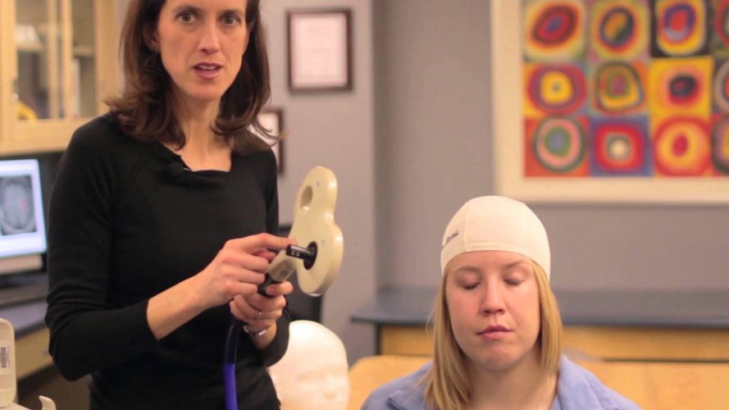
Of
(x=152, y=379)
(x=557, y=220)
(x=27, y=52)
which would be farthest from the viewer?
(x=557, y=220)

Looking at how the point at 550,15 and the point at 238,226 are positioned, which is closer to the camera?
the point at 238,226

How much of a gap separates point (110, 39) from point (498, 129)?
1.69 m

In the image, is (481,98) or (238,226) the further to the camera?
(481,98)

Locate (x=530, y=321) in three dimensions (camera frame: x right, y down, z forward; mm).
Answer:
(224, 156, 1378)

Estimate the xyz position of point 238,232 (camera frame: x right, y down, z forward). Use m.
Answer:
(-0.17, 0.04, 1.33)

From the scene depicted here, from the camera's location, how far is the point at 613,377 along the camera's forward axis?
2.66m

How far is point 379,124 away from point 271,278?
3.29 meters

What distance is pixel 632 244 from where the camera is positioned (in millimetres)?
4352

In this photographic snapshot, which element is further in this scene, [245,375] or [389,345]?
[389,345]

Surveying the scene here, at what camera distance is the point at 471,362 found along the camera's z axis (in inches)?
57.1

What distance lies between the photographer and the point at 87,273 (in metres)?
1.23

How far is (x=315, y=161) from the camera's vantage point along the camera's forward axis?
430 centimetres

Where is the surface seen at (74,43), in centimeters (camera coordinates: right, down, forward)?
(-116, -64, 404)

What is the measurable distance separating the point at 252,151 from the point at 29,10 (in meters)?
2.61

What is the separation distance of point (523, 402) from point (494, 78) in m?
3.08

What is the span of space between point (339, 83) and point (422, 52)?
427 mm

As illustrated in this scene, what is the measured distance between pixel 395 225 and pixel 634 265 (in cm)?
104

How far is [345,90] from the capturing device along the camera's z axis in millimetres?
4279

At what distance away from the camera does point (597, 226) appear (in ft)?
14.3

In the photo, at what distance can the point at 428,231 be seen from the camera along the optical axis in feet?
14.8

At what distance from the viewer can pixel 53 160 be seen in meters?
3.93

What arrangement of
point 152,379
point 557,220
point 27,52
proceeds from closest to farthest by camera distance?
point 152,379 < point 27,52 < point 557,220
